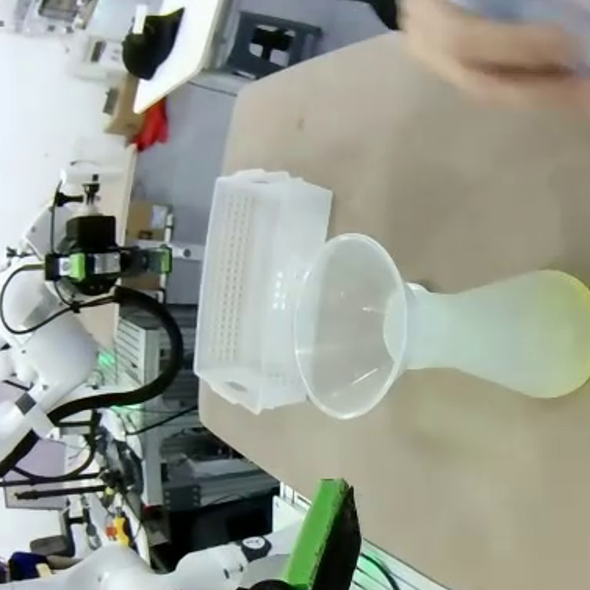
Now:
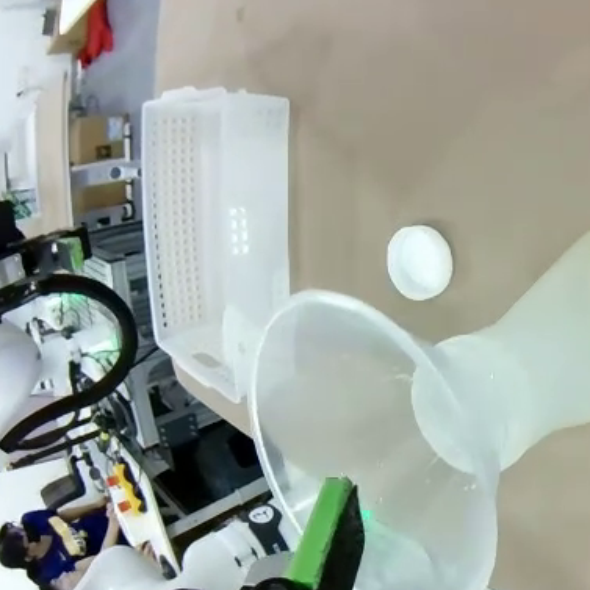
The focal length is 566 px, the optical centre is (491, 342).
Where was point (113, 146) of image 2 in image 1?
[154, 232]
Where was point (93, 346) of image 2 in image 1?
hidden
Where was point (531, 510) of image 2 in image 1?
[472, 504]
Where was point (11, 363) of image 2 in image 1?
[77, 348]
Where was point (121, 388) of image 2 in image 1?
[135, 446]
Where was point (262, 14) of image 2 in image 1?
[318, 127]
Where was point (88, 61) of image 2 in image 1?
[140, 148]
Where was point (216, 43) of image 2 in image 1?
[280, 144]
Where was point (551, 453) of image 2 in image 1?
[488, 452]
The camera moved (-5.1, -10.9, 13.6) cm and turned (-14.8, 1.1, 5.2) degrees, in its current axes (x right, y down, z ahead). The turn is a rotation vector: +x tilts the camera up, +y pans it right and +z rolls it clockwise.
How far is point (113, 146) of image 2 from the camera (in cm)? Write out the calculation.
Match in image 1: (154, 232)
Lens distortion: too large to triangulate
Depth by eye ≈ 261.9 cm
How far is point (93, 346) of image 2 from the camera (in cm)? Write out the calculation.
Match in image 1: hidden, so can't triangulate
Depth by eye ≈ 136.8 cm
